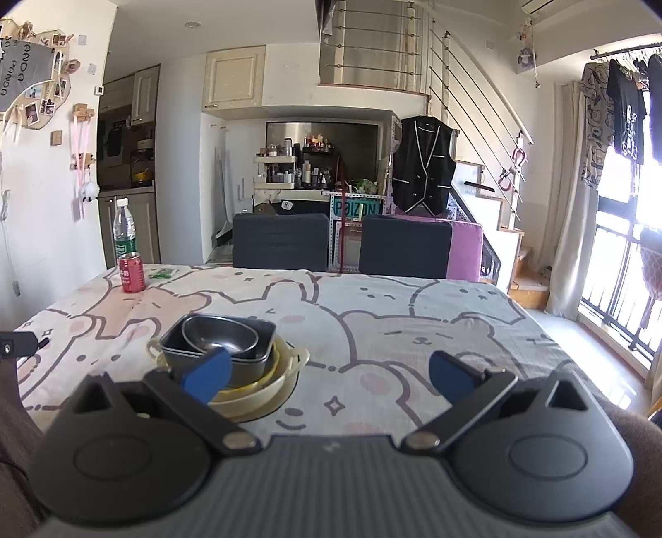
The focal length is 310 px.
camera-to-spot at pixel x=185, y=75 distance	5.9 ft.
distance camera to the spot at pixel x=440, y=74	5.9 ft.
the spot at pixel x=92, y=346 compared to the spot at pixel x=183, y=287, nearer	The spot at pixel x=92, y=346.
